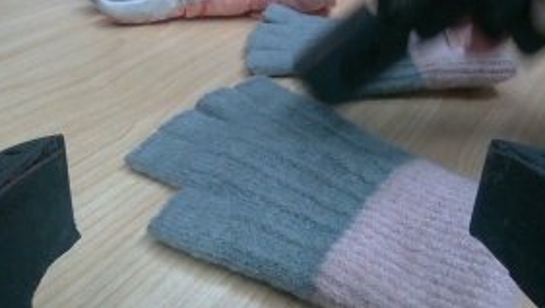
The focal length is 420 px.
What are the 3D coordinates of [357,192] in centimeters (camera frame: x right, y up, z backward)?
(3.3, -1.5, -16.8)

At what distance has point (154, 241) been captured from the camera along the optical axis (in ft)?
0.53

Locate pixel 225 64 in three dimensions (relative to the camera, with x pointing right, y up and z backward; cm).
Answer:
(-3.1, 5.9, -27.4)

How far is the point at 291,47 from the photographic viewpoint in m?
0.27

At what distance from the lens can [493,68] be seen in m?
0.25

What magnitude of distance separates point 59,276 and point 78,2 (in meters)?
0.30

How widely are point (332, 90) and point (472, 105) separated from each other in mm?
122

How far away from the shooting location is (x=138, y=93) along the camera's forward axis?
0.24 metres

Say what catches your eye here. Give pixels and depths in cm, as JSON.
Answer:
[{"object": "pink cuff", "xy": [417, 258], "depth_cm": 14.2}]

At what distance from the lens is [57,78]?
25.4cm

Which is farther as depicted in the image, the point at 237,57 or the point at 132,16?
the point at 132,16

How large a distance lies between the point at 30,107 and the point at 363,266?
20.0 centimetres

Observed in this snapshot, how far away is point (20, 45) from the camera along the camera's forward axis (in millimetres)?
290

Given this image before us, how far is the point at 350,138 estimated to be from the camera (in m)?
0.20

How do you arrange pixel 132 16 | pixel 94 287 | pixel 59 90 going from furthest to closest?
pixel 132 16
pixel 59 90
pixel 94 287

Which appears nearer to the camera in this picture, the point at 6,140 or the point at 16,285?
the point at 16,285

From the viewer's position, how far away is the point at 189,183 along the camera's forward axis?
0.584ft

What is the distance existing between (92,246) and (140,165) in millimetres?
44
